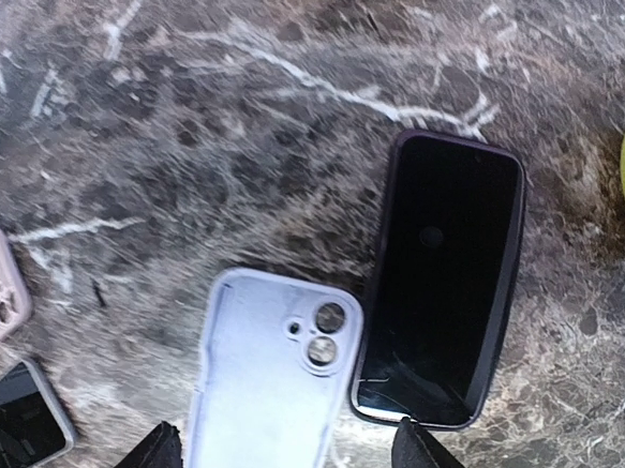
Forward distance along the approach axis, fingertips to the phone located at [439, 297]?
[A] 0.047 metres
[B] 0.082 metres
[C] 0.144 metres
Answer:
[B]
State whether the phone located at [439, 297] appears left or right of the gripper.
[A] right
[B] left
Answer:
[A]
